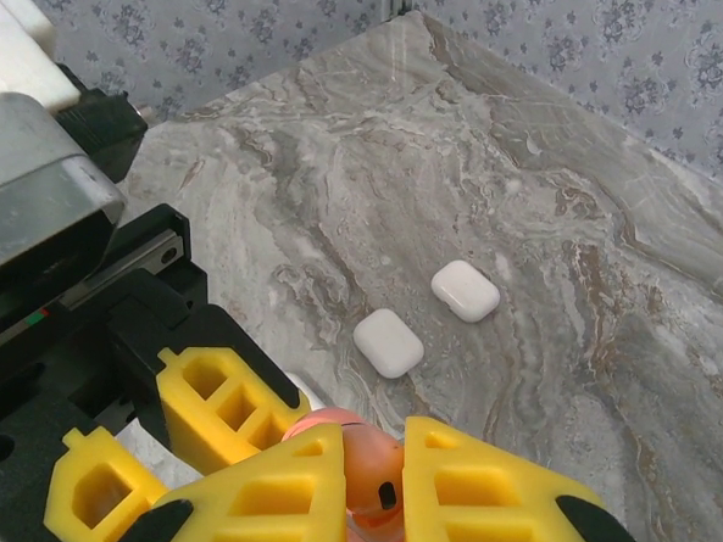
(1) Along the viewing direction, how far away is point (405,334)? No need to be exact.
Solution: 41cm
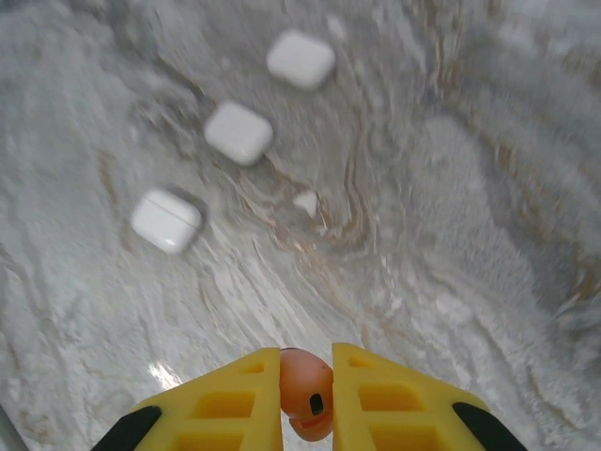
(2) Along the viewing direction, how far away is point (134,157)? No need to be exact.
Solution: 36cm
